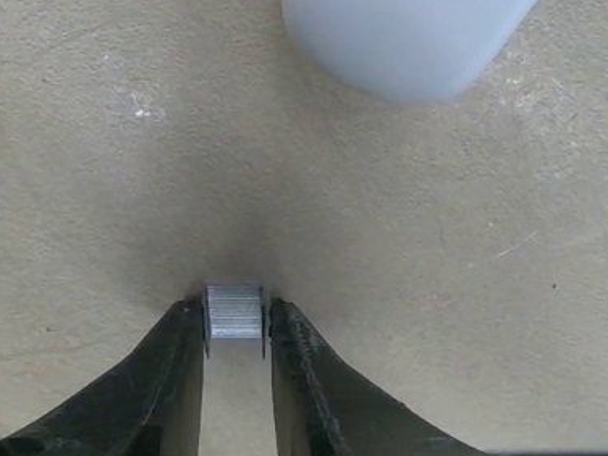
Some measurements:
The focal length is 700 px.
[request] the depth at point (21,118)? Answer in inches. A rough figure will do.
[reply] 5in from the camera.
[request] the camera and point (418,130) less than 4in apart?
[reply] No.
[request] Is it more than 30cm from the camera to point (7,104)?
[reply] No.
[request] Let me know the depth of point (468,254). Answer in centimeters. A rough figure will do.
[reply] Close to 15cm.
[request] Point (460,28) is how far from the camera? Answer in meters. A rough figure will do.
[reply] 0.08m, roughly.
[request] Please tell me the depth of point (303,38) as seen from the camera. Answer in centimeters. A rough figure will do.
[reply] I'd say 9cm.
